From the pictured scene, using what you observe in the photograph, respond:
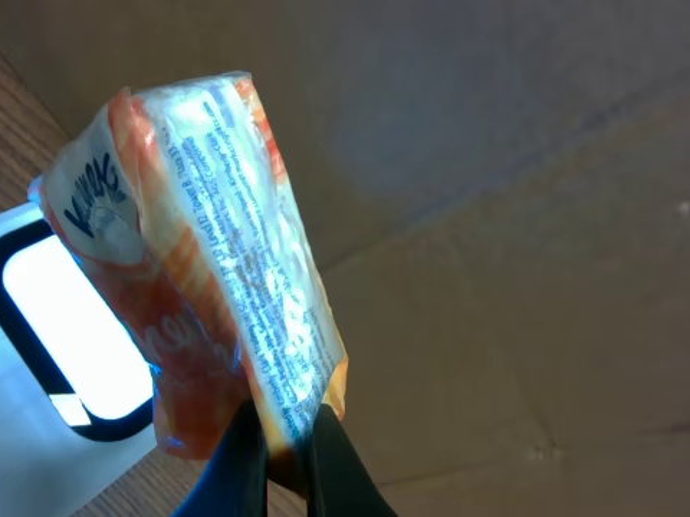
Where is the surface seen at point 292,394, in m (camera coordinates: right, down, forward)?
(-0.009, 0.023, 0.079)

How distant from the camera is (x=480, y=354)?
0.241m

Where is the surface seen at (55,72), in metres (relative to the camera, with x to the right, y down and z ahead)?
(-0.162, -0.104, 0.244)

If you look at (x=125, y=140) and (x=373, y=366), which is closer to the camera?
(x=125, y=140)

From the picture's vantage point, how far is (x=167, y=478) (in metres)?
0.206

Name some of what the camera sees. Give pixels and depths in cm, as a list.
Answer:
- white box scanner [2,358]: 12.5 cm
- orange-and-white foil sachet [203,259]: 7.2 cm

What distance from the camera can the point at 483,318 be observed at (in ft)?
0.762

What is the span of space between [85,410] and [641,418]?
0.778 feet

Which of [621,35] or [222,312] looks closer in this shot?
[222,312]

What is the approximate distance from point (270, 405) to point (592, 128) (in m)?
0.166

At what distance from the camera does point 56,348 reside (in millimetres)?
133

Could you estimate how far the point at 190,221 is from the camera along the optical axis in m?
0.070

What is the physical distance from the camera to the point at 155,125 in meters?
0.067

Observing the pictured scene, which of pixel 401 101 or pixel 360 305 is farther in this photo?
pixel 360 305

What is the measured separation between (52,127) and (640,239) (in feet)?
0.927

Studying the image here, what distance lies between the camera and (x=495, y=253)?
8.55 inches

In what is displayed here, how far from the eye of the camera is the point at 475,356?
9.56 inches

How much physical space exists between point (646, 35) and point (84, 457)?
0.226m
